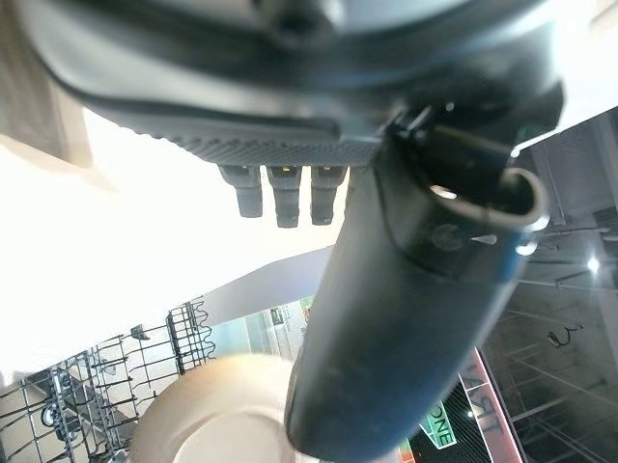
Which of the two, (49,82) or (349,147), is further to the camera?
(49,82)

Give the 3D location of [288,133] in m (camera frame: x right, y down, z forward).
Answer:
(-0.007, -0.023, 0.060)

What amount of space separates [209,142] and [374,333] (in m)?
0.057

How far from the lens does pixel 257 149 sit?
0.069 metres

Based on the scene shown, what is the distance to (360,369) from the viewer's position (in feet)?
0.240

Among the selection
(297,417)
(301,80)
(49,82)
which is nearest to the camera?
(301,80)

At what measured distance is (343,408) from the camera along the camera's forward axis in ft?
0.268

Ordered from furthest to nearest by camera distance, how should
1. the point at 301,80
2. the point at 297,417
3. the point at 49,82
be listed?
the point at 49,82 > the point at 297,417 > the point at 301,80

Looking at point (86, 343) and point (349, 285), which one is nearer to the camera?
point (349, 285)

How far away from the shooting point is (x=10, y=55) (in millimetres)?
123

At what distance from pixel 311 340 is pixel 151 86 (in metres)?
0.067

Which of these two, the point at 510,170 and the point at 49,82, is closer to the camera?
the point at 510,170

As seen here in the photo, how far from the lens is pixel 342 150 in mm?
66

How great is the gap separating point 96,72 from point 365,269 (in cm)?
5.9

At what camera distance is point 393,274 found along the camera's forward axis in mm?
58

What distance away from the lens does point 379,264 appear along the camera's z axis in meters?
0.059

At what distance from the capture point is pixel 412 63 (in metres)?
0.046

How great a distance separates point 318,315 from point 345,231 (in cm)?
2.5

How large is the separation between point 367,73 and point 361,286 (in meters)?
0.040

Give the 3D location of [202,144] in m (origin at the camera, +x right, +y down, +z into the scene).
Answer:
(-0.027, -0.023, 0.066)

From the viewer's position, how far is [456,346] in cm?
6.5

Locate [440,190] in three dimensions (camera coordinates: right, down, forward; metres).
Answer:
(0.021, -0.010, 0.053)
